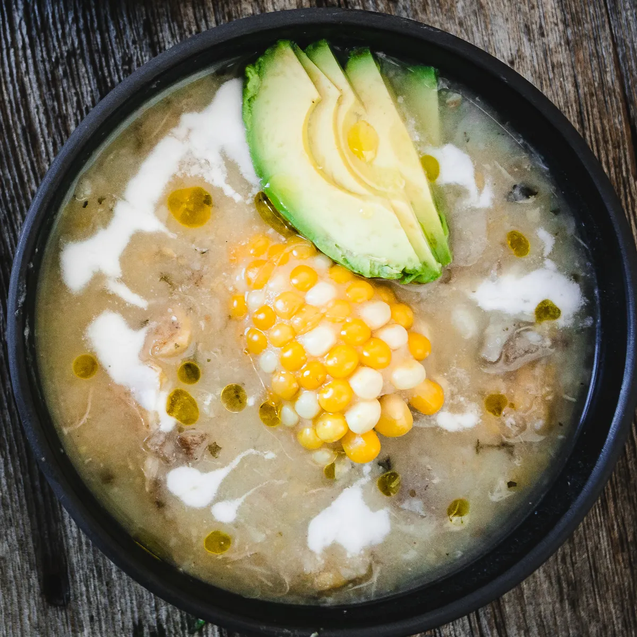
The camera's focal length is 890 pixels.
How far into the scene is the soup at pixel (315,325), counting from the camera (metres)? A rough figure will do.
That's 0.23 metres.
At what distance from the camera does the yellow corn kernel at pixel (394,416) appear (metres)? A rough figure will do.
I'd say 0.23 metres.
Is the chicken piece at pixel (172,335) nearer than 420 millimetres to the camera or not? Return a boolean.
True
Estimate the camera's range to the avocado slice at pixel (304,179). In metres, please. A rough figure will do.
Close to 0.22 metres.
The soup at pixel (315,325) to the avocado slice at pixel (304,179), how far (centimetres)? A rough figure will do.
It's about 4 centimetres.
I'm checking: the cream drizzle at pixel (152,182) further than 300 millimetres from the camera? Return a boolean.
False
